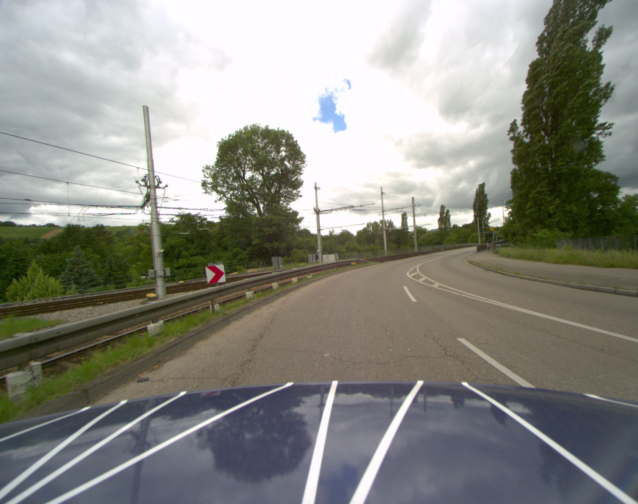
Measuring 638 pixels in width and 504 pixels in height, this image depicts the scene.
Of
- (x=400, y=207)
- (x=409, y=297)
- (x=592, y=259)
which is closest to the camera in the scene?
(x=409, y=297)

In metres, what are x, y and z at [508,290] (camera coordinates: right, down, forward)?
(6.94, 1.40, 8.77)

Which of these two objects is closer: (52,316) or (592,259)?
(592,259)

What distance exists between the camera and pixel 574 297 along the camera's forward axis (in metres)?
7.18

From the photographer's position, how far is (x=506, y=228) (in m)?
36.9

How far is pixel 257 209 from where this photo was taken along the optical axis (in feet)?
147

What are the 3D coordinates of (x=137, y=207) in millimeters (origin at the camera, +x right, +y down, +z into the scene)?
(-12305, -2996, 18134)

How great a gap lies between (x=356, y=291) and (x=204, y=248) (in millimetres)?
43184

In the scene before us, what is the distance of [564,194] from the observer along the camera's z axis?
2339 cm

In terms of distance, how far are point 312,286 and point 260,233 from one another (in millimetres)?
31708

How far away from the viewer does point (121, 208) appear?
1764 centimetres

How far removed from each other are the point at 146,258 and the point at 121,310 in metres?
43.0

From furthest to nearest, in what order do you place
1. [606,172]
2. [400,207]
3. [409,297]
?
[400,207], [606,172], [409,297]

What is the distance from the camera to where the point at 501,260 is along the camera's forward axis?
19480 mm

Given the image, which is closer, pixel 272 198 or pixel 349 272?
pixel 349 272

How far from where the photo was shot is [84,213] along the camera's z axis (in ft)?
54.1

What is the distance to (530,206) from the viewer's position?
2375 cm

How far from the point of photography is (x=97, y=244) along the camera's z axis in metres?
84.7

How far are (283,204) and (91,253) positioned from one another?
221ft

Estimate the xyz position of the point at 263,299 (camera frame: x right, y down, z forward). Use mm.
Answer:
(-1851, 1604, 8713)

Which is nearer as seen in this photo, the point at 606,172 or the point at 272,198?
the point at 606,172

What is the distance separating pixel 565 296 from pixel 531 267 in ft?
27.3

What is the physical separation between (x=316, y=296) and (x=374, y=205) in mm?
23113
